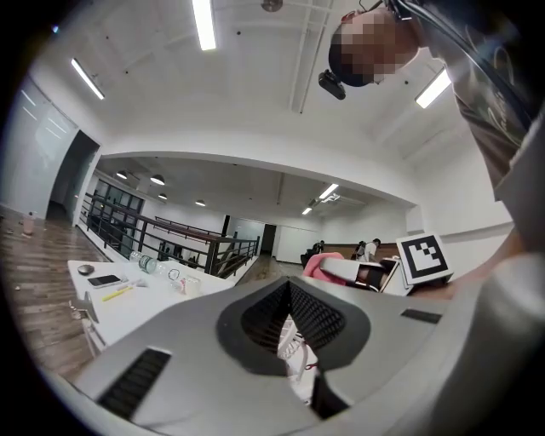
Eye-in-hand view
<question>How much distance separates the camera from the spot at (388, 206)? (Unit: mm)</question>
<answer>around 2938 millimetres</answer>
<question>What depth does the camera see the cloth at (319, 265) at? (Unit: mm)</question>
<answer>around 221 millimetres</answer>
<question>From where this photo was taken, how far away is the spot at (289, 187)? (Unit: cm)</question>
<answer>around 509.2 centimetres</answer>
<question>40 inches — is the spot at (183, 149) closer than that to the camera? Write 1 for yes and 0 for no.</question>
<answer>0</answer>
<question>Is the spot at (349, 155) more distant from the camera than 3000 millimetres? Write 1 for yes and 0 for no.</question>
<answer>0</answer>
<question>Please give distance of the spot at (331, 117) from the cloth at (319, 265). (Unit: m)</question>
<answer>around 2.713 metres</answer>
